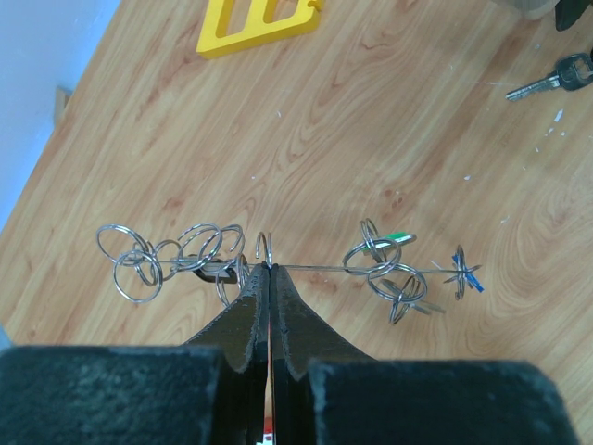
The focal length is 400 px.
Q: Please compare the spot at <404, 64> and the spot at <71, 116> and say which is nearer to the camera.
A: spot at <404, 64>
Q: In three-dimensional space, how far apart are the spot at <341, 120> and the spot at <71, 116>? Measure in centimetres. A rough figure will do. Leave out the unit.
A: 37
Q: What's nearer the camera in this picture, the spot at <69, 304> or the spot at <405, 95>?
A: spot at <405, 95>
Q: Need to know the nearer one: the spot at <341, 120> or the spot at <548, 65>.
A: spot at <548, 65>
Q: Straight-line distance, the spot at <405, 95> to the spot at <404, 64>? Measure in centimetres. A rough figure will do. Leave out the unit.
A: 3
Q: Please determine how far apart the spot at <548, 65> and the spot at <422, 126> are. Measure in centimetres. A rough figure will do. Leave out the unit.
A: 9
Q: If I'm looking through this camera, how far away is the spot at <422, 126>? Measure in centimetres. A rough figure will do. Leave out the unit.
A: 32
